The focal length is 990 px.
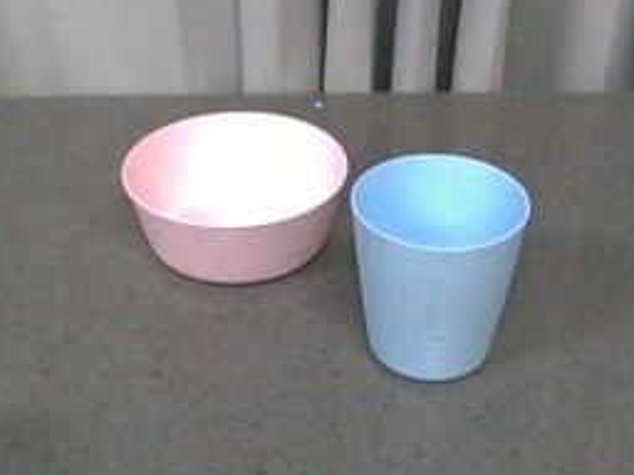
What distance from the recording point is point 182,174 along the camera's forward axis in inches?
22.50

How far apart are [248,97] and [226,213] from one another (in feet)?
0.539

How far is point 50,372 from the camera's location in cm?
45.6

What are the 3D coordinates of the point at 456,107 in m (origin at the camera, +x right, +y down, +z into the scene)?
(0.098, -0.091, 0.694)

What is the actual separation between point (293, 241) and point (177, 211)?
0.092 meters

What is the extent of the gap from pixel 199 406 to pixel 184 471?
0.039 metres

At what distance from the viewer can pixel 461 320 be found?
427 millimetres

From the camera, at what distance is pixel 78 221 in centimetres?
56.6

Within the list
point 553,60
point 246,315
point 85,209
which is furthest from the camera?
point 553,60

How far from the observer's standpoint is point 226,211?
573 millimetres

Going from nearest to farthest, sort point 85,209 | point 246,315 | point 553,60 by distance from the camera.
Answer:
point 246,315, point 85,209, point 553,60

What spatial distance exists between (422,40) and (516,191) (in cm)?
28.7

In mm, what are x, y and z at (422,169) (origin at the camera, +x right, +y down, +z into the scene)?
(49, -32, 461)

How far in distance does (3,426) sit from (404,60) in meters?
0.403

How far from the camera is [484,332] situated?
44.1 centimetres

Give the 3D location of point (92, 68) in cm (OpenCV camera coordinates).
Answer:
(-16.3, -12.3, 71.5)

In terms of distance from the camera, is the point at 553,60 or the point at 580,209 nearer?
the point at 580,209

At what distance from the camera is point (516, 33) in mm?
703

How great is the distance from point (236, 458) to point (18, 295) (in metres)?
0.165

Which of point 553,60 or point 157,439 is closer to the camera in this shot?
point 157,439

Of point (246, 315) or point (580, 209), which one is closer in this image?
point (246, 315)

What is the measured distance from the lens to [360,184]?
44.2 centimetres

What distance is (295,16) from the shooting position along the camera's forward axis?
685mm
